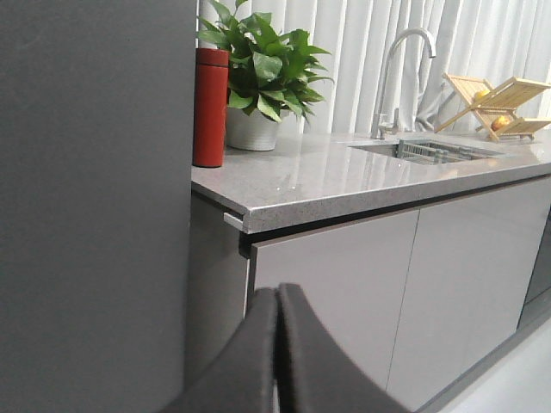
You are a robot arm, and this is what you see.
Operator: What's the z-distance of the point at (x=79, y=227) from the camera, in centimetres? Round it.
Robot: 41 centimetres
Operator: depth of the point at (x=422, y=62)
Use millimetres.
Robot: 1946 millimetres
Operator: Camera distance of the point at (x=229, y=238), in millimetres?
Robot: 705 millimetres
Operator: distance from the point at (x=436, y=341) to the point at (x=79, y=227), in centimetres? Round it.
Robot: 114 centimetres
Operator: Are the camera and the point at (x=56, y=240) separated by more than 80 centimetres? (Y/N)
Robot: N
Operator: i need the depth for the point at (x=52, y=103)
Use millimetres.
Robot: 358 millimetres
